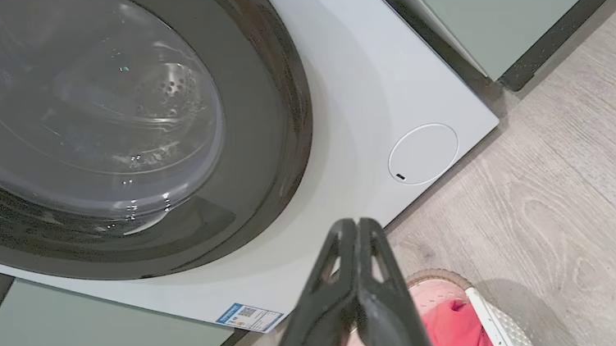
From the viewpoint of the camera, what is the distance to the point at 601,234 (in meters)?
0.439

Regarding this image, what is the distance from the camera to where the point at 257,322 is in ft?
2.634

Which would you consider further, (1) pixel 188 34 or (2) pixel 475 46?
(2) pixel 475 46

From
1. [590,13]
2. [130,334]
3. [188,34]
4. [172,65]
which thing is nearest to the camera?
[188,34]

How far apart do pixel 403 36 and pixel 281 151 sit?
206 millimetres

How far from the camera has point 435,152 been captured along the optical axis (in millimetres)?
602

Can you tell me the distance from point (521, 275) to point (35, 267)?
63.9 cm

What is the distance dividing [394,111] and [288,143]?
0.153 metres

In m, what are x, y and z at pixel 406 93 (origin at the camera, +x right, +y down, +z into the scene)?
(0.131, -0.107, 0.525)

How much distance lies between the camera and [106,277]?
23.70 inches

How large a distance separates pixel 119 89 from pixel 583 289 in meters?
0.587

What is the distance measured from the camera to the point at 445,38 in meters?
0.503

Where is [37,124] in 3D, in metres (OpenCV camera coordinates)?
(-0.318, -0.058, 0.502)

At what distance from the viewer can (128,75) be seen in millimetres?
482

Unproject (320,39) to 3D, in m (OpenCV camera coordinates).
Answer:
(0.014, -0.153, 0.460)

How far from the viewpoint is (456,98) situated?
54.6 cm

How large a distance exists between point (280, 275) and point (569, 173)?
487 mm

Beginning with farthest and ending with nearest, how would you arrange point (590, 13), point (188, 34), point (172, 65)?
point (590, 13), point (172, 65), point (188, 34)

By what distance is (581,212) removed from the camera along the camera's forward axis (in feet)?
1.535

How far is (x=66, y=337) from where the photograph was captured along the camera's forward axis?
0.738 m

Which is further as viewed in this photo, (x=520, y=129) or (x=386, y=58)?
(x=520, y=129)

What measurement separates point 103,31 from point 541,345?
602 mm

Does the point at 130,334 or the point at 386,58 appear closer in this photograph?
the point at 386,58
